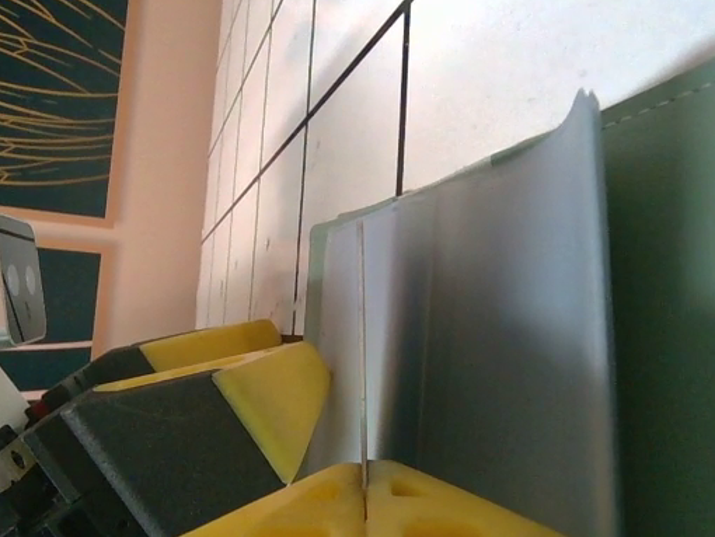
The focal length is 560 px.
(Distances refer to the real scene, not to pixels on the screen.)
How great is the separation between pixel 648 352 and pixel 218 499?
0.104 meters

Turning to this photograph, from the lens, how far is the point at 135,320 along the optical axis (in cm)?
65.8

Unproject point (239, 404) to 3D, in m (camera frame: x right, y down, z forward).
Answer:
(-0.029, 0.034, 0.136)

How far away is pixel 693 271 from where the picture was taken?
6.9cm

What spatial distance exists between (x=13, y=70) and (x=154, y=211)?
222 millimetres

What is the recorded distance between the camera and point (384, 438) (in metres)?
0.138

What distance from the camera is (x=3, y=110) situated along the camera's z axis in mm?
633

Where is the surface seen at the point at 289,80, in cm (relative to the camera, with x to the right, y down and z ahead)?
(-3.6, -10.0, 29.8)

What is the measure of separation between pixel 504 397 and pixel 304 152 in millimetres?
181

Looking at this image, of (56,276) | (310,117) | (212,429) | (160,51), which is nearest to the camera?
(212,429)

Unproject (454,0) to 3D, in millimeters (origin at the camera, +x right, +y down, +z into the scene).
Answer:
(24, -65, 137)

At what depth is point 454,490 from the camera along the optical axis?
78 millimetres

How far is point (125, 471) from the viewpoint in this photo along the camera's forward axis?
12.7 cm

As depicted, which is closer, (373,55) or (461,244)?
(461,244)

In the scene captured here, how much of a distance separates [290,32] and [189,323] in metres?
0.451

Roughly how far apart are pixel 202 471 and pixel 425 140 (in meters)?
0.100

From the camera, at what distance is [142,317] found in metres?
0.660

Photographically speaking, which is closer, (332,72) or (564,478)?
(564,478)

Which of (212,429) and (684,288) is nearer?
(684,288)

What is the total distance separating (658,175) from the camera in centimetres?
7.6

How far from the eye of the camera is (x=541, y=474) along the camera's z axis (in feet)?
0.279

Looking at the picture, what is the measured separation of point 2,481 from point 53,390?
0.172 ft

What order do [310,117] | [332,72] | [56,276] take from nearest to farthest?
1. [332,72]
2. [310,117]
3. [56,276]
